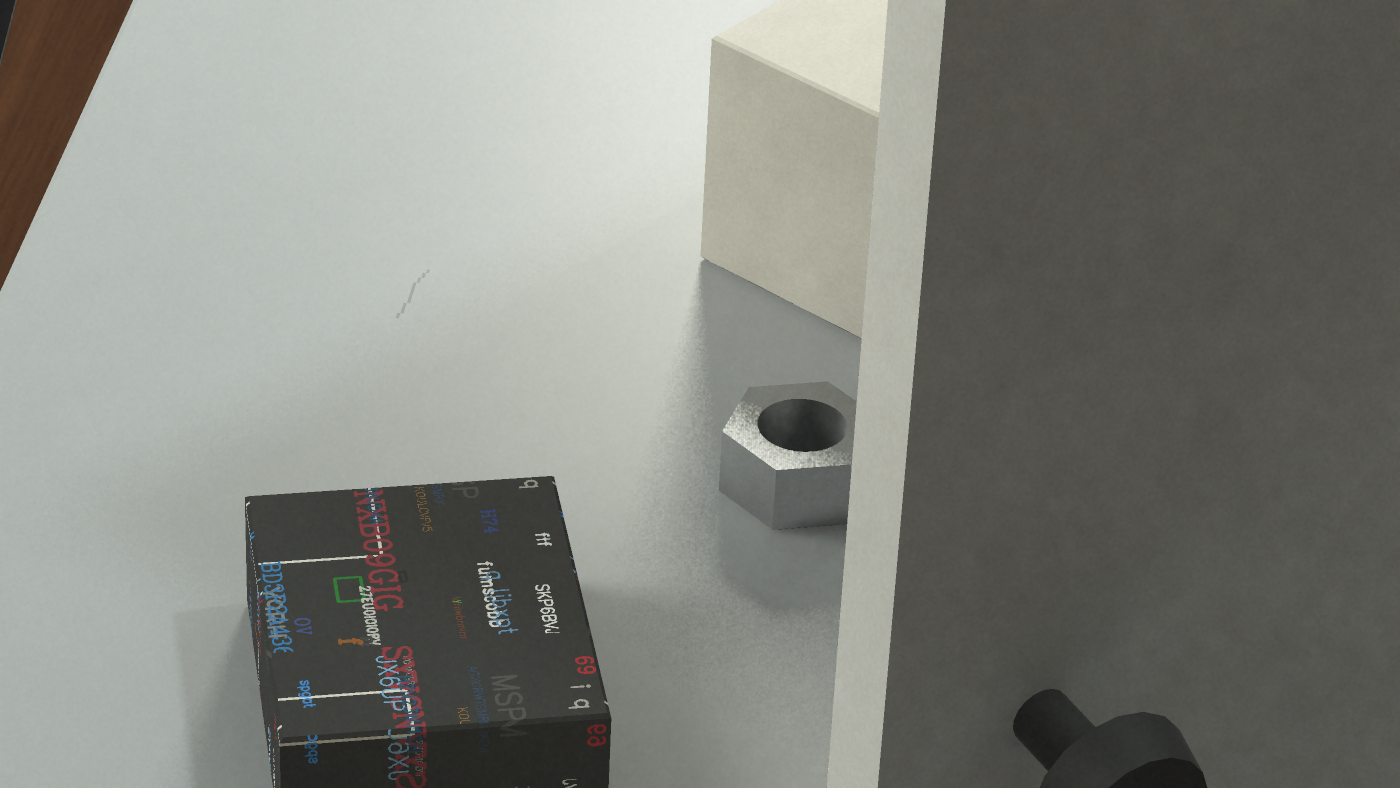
I want to know how far the box at <424, 639> is from the camera. Tell me briefly. Roughly 0.909 m.
How far back from the lens is the spot at <423, 155>? Tell me briefly. Approximately 1.114 m.
how about the nut at <790, 454>, is it farther than 0.6 m from the camera
True or false? true
